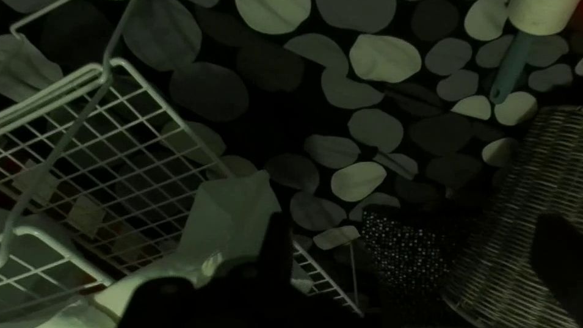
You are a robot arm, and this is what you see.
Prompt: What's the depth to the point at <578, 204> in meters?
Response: 0.454 m

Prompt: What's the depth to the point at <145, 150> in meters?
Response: 0.627 m

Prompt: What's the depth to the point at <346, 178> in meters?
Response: 0.697 m

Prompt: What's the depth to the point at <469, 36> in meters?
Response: 0.497 m

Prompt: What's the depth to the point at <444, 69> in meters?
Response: 0.532 m

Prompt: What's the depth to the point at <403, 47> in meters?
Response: 0.516 m

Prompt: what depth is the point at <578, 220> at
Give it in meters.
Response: 0.447 m

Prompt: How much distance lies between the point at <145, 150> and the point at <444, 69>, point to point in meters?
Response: 0.405 m

